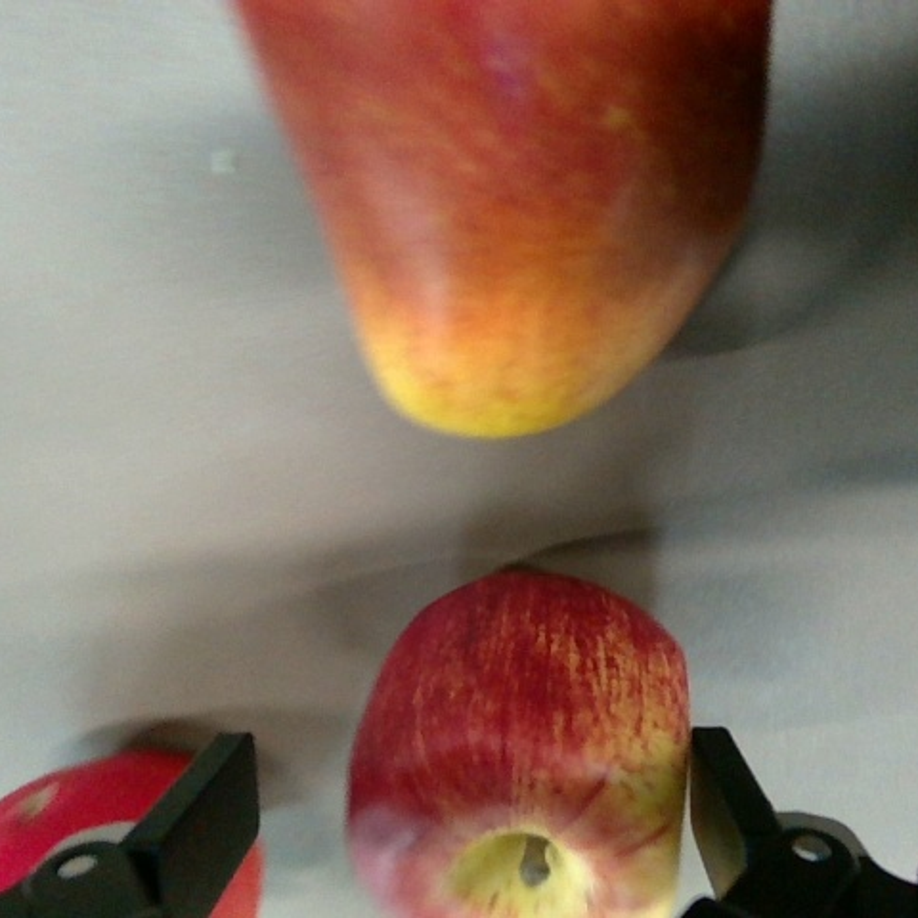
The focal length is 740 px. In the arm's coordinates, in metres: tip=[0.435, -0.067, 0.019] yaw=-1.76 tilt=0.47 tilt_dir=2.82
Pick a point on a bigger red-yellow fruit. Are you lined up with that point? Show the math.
Bigger red-yellow fruit: pixel (521, 190)
Going straight down, the gripper lands at: (477, 747)
Offset right in the image ≈ 0.014 m
Offset up in the image ≈ 0.123 m
Image right, in the arm's axes = (cos(yaw), sin(yaw)) = (cos(-1.76), sin(-1.76)) = (-0.188, -0.982)
Image up, in the arm's axes = (-sin(yaw), cos(yaw)) = (0.982, -0.188)
Move = offset right × image right + offset up × image up = 0.014 × (-0.188, -0.982) + 0.123 × (0.982, -0.188) = (0.118, -0.037) m
New position = tip + move = (0.435, -0.067) + (0.118, -0.037) = (0.553, -0.104) m
Length of the move = √(0.118² + (-0.037)²) = 0.124 m
Lined up (within 0.02 m)? 0.124 ≥ 0.02, so no
